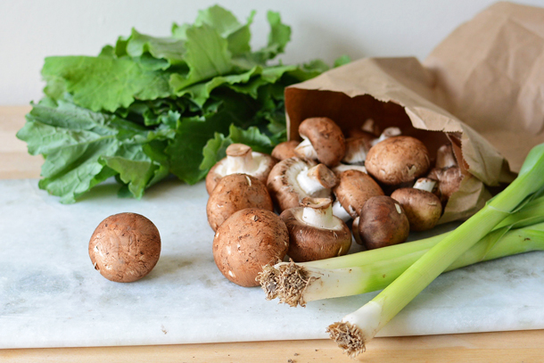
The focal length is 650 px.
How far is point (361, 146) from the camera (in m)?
0.532
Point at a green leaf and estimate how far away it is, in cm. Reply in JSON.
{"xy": [85, 148], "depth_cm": 55.6}
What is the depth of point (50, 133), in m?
0.553
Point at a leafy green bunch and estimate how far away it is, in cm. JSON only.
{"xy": [161, 104], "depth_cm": 61.6}
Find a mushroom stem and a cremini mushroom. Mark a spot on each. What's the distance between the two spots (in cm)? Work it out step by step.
Mushroom stem: at (318, 212), depth ≈ 42.7 cm
Cremini mushroom: at (249, 244), depth ≈ 40.1 cm
Difference in the image plane ≈ 4.8 cm
Depth difference = 42.7 - 40.1 = 2.6 cm
Straight-line distance = √(difference in the image plane² + depth difference²) = √(4.8² + 2.6²) = 5.5 cm
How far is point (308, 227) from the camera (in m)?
0.425
